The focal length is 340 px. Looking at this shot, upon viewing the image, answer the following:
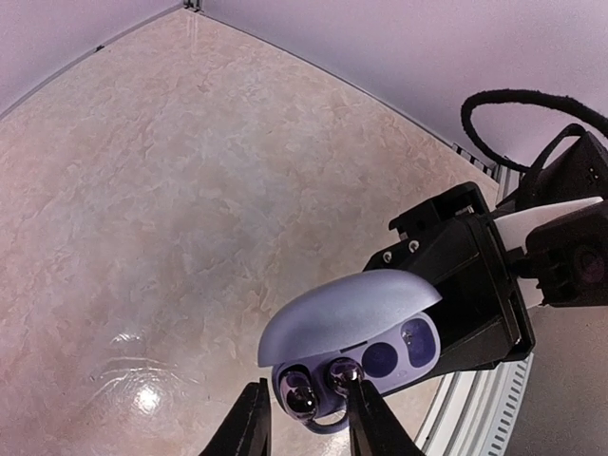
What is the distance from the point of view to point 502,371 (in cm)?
33.7

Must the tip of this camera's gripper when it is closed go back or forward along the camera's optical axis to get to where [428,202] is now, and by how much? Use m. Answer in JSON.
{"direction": "forward", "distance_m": 0.074}

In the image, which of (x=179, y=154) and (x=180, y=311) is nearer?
(x=180, y=311)

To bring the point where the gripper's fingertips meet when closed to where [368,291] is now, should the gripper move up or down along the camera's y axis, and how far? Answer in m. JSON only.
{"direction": "up", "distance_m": 0.033}

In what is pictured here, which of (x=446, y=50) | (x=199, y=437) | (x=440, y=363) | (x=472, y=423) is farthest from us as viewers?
(x=446, y=50)

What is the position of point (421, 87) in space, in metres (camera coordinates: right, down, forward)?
(0.208, -0.253, 0.543)

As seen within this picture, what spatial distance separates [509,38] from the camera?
1.281 ft

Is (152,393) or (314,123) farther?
(314,123)

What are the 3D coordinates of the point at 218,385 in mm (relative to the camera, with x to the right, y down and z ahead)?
(-80, 143, 278)

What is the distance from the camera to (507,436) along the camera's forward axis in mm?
298

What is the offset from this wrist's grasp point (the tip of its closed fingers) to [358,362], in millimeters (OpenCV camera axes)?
(17, -5, 13)

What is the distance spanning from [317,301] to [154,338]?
9.93 inches

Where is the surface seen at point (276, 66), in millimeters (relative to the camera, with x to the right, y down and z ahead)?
(-47, -267, 510)

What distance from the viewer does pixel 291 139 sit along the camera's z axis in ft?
1.432

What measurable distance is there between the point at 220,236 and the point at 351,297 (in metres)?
0.275

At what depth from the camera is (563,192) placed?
0.528 feet

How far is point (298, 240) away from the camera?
36.7 cm

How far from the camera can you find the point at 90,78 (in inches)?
16.58

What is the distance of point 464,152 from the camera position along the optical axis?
54.9 centimetres

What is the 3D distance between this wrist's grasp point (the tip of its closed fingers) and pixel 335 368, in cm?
1.3

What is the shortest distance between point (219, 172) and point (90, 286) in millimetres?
196

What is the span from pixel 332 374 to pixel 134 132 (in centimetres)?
40.8

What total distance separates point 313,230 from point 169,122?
24.0 cm

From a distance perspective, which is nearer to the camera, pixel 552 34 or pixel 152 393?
pixel 152 393

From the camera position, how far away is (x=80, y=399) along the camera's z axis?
0.774 ft

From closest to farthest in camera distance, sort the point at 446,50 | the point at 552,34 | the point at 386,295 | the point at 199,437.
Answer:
the point at 386,295 < the point at 199,437 < the point at 552,34 < the point at 446,50

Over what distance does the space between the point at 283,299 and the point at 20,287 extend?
11.45 inches
